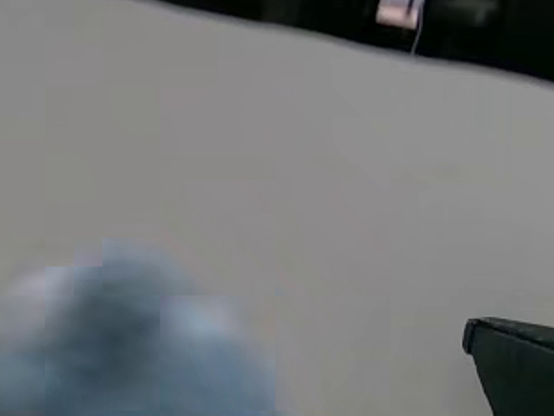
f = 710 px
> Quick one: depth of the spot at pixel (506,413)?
9.9 centimetres
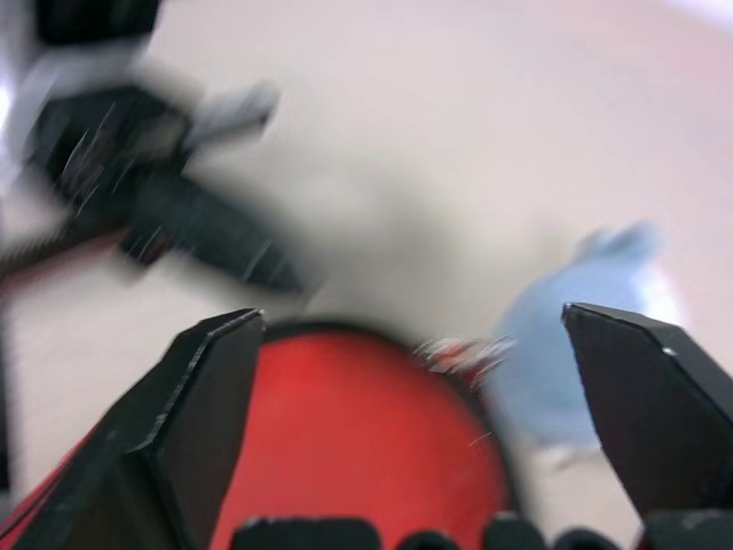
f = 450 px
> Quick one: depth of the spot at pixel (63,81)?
14.4 centimetres
